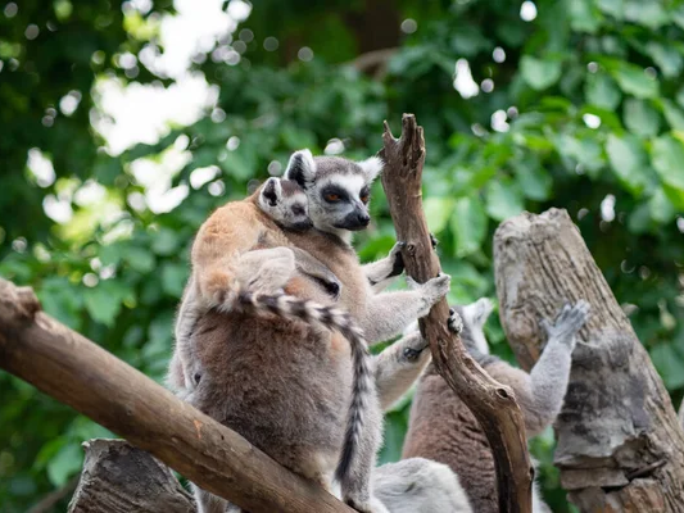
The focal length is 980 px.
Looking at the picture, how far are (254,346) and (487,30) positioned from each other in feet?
16.0

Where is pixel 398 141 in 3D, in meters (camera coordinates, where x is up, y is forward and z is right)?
(0.44, 3.76, 0.22)

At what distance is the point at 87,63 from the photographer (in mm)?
7969

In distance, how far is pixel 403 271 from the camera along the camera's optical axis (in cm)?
453

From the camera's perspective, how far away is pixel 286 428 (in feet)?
12.2

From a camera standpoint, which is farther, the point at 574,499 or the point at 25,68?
the point at 25,68

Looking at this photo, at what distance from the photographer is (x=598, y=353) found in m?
5.32

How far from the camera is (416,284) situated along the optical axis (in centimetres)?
416

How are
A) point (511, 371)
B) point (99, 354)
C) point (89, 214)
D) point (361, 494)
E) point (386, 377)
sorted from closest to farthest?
point (99, 354), point (361, 494), point (386, 377), point (511, 371), point (89, 214)

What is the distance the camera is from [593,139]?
5984 mm

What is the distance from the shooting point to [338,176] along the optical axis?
4648 millimetres

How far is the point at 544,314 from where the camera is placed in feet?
17.9

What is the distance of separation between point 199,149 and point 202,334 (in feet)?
11.2

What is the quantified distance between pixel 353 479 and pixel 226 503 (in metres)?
0.58

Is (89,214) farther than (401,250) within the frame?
Yes

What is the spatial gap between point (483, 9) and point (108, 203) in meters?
5.33

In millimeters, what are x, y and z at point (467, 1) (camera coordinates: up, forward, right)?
(2037, 7826, 1005)

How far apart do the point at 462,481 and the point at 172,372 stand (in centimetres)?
179

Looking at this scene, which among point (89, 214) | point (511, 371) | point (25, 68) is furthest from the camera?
point (89, 214)

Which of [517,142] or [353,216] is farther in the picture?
[517,142]

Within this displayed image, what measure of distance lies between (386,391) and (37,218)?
429 centimetres

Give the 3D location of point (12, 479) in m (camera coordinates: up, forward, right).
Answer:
(-1.72, 7.55, -2.55)

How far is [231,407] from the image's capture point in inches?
146
